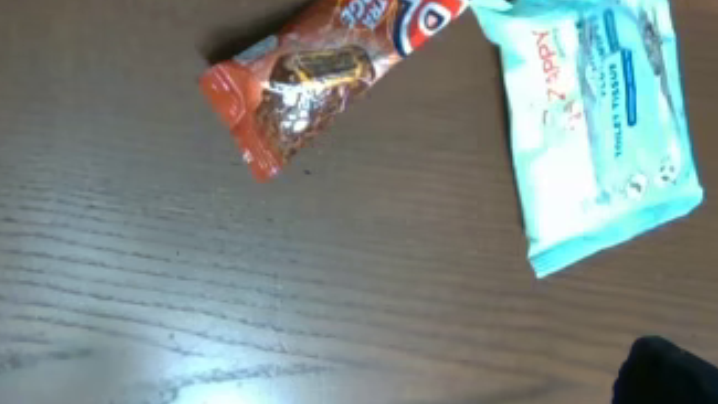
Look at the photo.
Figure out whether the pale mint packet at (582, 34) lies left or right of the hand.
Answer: Right.
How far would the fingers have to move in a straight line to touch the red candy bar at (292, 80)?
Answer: 19.3 centimetres.
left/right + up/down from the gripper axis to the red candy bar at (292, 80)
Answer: Right by 0.9 centimetres and down by 3.7 centimetres.
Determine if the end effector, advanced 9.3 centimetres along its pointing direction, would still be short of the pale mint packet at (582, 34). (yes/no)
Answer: Yes.
